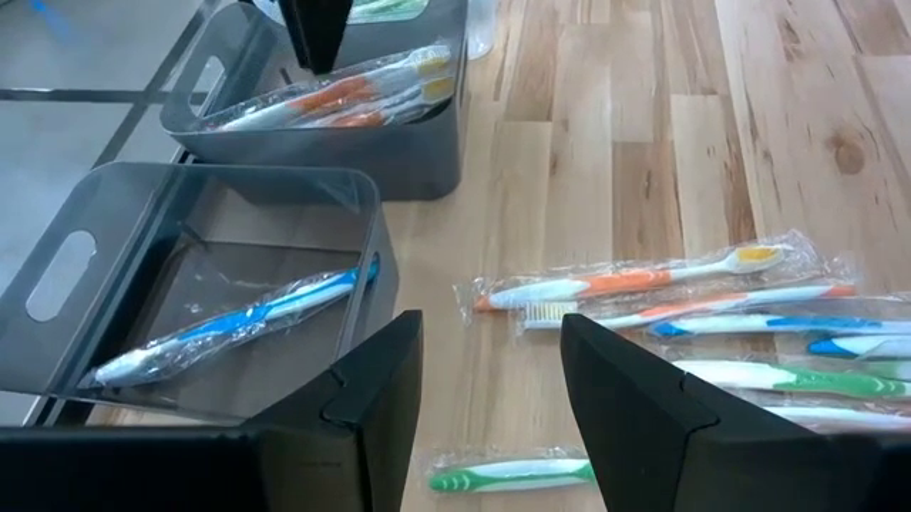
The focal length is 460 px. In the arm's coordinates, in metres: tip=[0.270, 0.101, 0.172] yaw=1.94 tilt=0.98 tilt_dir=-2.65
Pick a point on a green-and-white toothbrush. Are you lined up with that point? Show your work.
Green-and-white toothbrush: at (538, 474)
Where the gripper would land, going straight down: (532, 474)
Gap right in the image ≈ 0.004 m
Gap up in the image ≈ 0.001 m
Image right, in the arm's axes = (cos(yaw), sin(yaw)) = (cos(1.94), sin(1.94)) = (-0.361, 0.933)
Image up, in the arm's axes = (-sin(yaw), cos(yaw)) = (-0.933, -0.361)
Move = gap right × image right + gap up × image up = 0.004 × (-0.361, 0.933) + 0.001 × (-0.933, -0.361) = (-0.002, 0.003) m
Target = tip + move = (0.270, 0.101) + (-0.002, 0.003) = (0.268, 0.104) m
Length of the move = √((-0.002)² + 0.003²) = 0.004 m
Lined up (within 0.02 m)? 0.004 < 0.02, so yes
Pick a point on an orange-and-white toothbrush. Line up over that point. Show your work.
Orange-and-white toothbrush: at (755, 258)
Where the gripper would land, going straight down: (532, 474)
Gap right in the image ≈ 0.142 m
Gap up in the image ≈ 0.112 m
Image right, in the arm's axes = (cos(yaw), sin(yaw)) = (cos(1.94), sin(1.94)) = (-0.361, 0.933)
Image up, in the arm's axes = (-sin(yaw), cos(yaw)) = (-0.933, -0.361)
Move = gap right × image right + gap up × image up = 0.142 × (-0.361, 0.933) + 0.112 × (-0.933, -0.361) = (-0.156, 0.092) m
Target = tip + move = (0.270, 0.101) + (-0.156, 0.092) = (0.114, 0.193) m
Length of the move = √((-0.156)² + 0.092²) = 0.181 m
Lined up before moving (within 0.02 m)? 0.181 ≥ 0.02, so no
